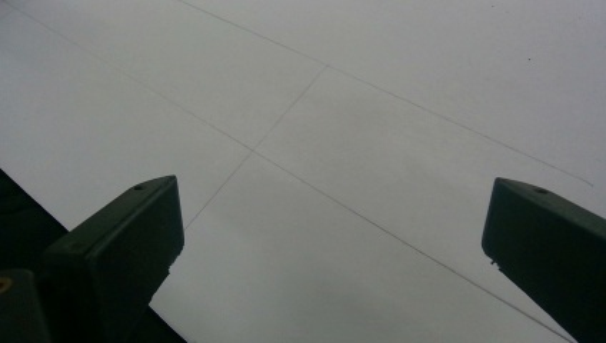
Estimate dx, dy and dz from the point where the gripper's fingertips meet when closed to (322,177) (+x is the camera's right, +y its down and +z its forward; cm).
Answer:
(0.4, -0.2, 8.7)

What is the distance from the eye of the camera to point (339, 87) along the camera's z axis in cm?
23.3

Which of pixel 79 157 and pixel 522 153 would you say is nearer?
pixel 522 153

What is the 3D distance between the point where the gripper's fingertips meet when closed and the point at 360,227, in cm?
8.0

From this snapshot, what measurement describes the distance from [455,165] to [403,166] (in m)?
0.03

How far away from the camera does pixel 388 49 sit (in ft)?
0.81

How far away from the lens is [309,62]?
24.7 centimetres

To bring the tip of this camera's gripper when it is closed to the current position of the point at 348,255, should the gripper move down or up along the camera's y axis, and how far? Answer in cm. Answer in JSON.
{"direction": "down", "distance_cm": 4.1}

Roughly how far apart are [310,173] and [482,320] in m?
0.12

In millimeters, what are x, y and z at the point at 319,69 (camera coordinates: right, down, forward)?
(13, -79, 242)

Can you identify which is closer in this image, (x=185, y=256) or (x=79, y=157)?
(x=185, y=256)

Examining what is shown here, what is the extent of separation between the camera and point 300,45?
25.6 cm

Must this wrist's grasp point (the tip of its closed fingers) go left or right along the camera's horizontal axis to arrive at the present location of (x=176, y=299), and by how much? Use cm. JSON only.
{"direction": "left", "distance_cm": 7.9}

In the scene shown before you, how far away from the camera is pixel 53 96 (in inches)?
9.77

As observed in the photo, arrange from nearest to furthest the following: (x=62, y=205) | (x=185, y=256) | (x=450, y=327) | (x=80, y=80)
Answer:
(x=450, y=327) < (x=185, y=256) < (x=62, y=205) < (x=80, y=80)

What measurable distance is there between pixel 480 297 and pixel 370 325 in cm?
6.0

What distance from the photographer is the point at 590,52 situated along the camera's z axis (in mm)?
233

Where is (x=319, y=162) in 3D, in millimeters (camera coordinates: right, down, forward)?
(11, -6, 205)

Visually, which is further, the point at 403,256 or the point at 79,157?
the point at 79,157

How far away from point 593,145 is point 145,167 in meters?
0.29

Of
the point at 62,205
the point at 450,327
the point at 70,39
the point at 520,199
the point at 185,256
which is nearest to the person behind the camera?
the point at 520,199

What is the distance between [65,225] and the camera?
7.73 inches

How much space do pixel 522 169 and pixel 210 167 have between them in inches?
7.86

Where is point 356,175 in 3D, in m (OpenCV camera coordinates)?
(0.035, 0.003, 0.199)

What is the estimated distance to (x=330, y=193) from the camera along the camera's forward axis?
0.638ft

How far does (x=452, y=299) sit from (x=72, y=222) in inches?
9.10

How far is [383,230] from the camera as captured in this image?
0.596ft
